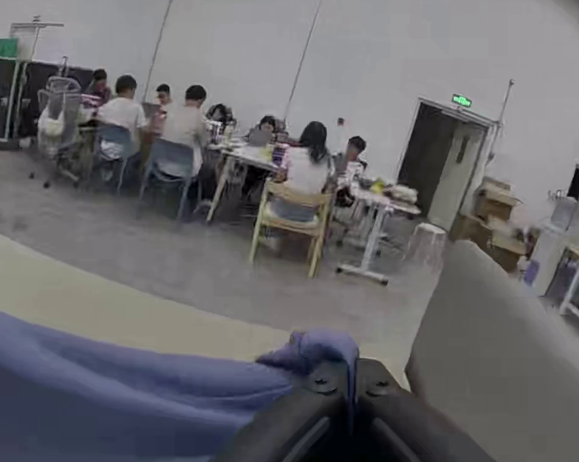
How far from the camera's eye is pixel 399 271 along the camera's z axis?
11.859 ft

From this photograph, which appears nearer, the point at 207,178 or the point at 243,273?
the point at 243,273

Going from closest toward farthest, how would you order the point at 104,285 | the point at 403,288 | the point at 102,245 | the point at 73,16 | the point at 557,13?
the point at 104,285
the point at 102,245
the point at 403,288
the point at 557,13
the point at 73,16

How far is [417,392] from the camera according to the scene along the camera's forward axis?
3.344ft

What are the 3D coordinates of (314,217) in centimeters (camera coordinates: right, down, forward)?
(20.5, -11.4, 290.3)

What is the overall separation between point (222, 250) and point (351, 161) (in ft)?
6.208

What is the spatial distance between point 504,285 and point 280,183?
2179mm

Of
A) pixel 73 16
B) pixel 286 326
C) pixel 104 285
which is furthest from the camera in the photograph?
pixel 73 16

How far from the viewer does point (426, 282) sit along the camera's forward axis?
3.461m

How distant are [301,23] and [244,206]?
332.2 cm

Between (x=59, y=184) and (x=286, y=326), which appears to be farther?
(x=59, y=184)

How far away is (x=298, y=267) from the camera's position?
312.2cm

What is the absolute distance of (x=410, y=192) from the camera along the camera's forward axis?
301.8cm

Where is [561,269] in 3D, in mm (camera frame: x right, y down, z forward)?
(3721, 580, 3796)

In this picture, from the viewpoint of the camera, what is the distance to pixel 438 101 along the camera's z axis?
5.440 m

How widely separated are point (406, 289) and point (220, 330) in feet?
7.881

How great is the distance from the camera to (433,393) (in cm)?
91.3

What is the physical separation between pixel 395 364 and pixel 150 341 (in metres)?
0.867

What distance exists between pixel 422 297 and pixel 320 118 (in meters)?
3.742

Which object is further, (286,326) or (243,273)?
(243,273)

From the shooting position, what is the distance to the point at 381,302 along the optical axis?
9.104 ft

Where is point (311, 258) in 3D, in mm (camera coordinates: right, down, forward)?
(205, 262, 3342)

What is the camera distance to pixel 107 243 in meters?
2.580
